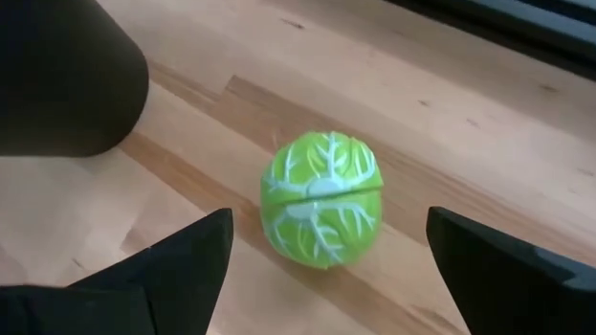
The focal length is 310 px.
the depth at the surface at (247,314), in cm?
Approximately 14.8 cm.
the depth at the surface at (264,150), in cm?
Approximately 16.1 cm.
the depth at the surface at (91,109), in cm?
Approximately 14.9 cm.
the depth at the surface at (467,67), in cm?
Approximately 14.4 cm.
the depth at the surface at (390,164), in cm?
Approximately 14.5 cm.
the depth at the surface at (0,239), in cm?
Approximately 19.2 cm.
